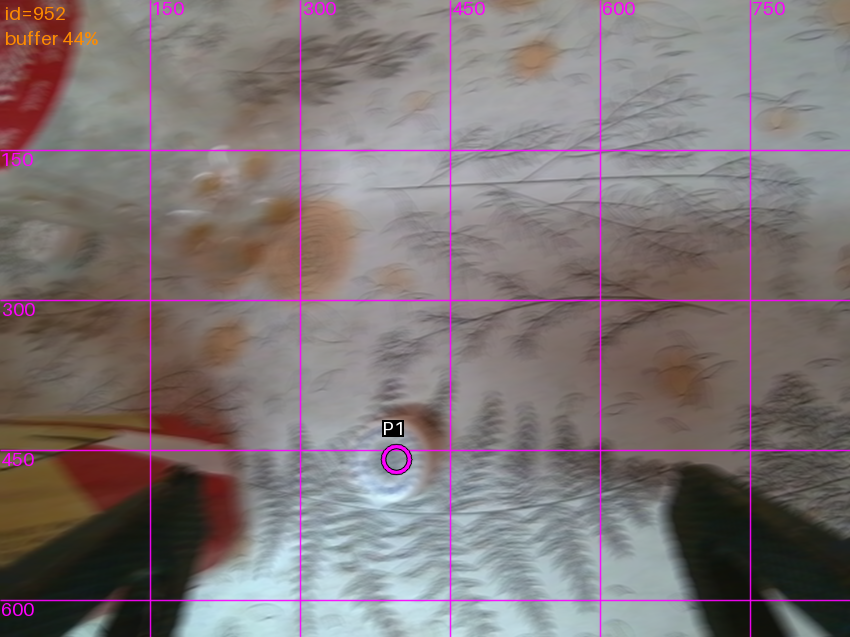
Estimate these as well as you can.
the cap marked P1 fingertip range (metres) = 0.086
